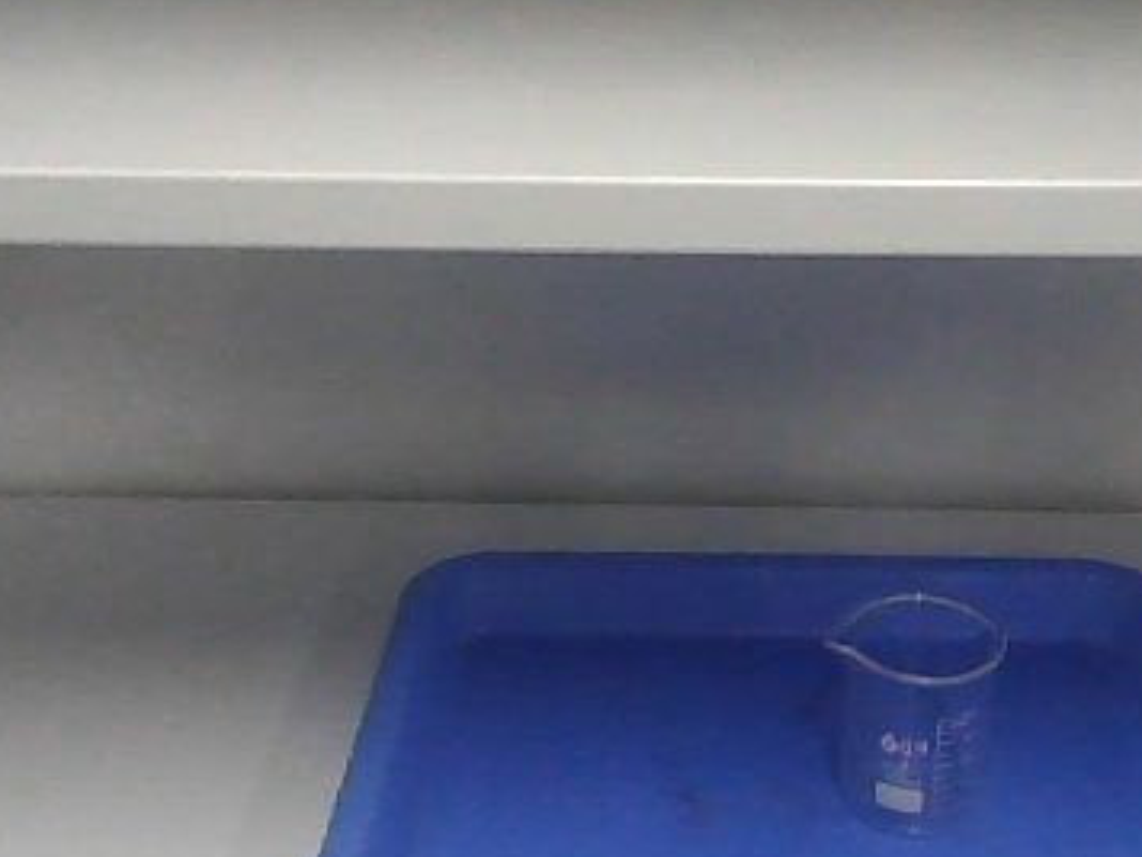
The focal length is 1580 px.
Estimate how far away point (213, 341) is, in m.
0.786
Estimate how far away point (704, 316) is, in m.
0.784
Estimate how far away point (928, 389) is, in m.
0.793
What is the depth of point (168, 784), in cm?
61.1
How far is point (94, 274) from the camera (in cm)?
77.9
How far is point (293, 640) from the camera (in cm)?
69.8
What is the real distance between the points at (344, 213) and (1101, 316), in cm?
48.9
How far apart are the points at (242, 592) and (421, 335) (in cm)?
15.6
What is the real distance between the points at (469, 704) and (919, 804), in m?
0.192
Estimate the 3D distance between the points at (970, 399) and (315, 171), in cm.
47.9
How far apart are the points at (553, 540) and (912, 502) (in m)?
0.187
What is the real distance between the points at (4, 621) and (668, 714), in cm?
31.2
